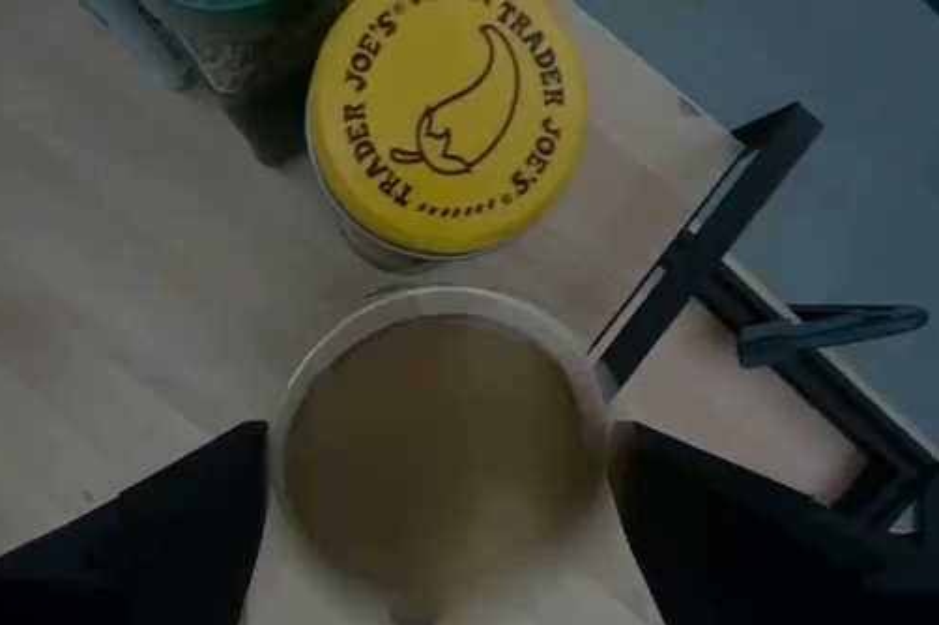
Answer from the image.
Along the gripper's pointing direction, the yellow-lidded jar at pixel x=446, y=115 lies ahead of the fingertips by 1.4 cm.
According to the wrist camera, the yellow-lidded jar at pixel x=446, y=115 sits relative to the claw's center line at 5.5 cm up.
In camera coordinates, the tan-capped jar at pixel x=438, y=440 has a depth of 10.9 cm.
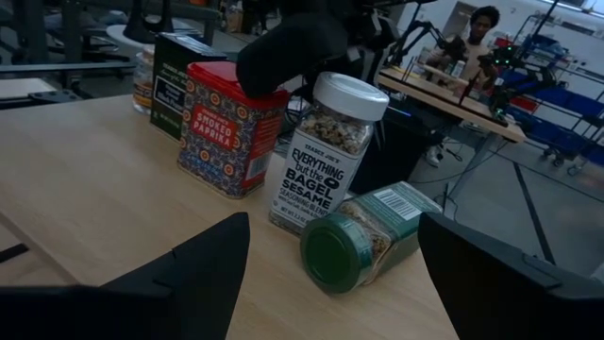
Along the gripper's pointing direction, the toppled green jar at pixel x=363, y=239 lies ahead of the fingertips by 5.3 cm.
According to the wrist camera, the toppled green jar at pixel x=363, y=239 sits relative to the claw's center line at 4.1 cm down.
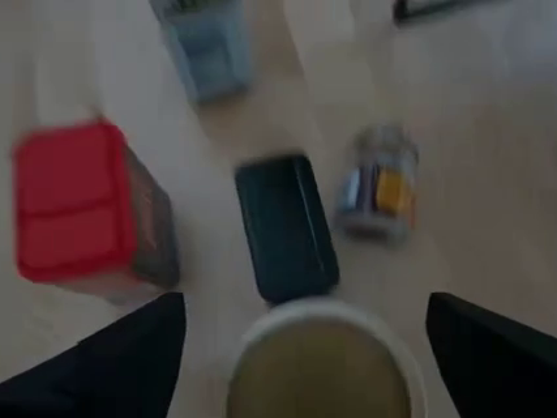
According to the wrist camera, the tan-lidded jar at pixel x=326, y=392 sits relative to the claw's center line at 2.7 cm down.
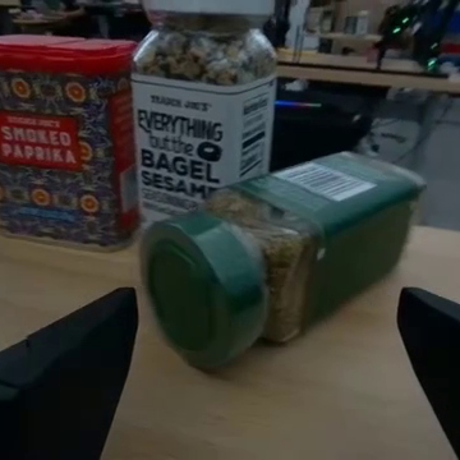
According to the wrist camera, the white-lidded jar at pixel x=202, y=109 sits relative to the claw's center line at 4.6 cm up.
